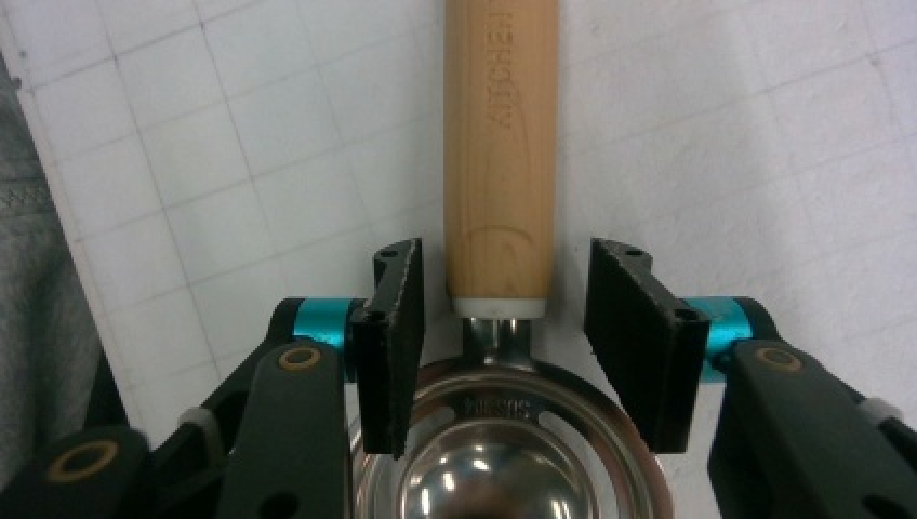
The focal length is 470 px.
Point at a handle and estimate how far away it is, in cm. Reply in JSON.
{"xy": [500, 31], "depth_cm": 9.0}
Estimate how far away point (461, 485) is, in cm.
8.8
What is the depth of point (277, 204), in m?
0.113
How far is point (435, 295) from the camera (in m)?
0.112
